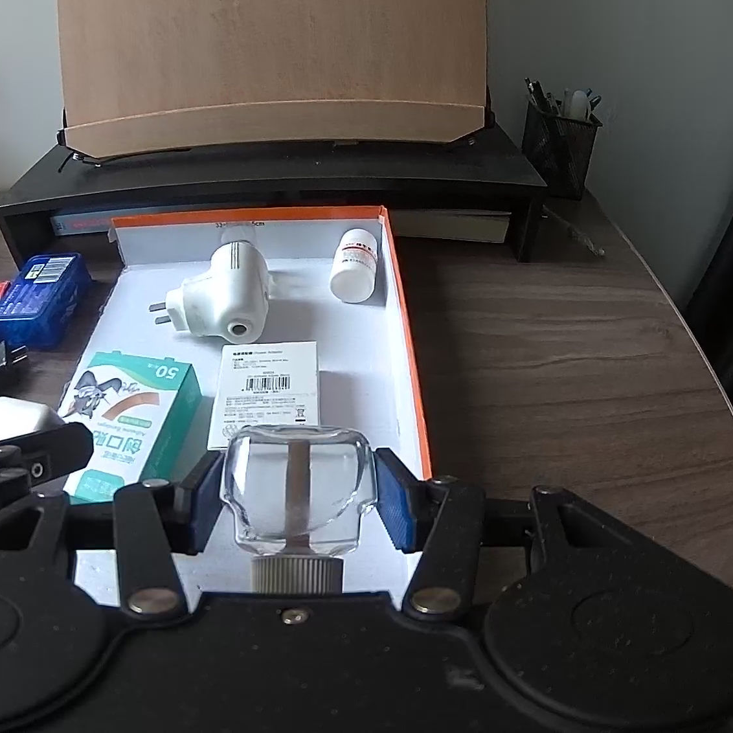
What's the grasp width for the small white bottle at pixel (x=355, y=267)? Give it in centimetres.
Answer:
3.1 centimetres
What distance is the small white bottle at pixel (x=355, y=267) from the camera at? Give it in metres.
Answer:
0.335 metres
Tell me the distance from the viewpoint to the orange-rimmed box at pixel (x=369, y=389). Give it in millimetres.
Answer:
298 millimetres
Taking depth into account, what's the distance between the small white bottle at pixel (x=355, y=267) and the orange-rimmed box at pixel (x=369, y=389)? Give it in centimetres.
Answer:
9.0 centimetres
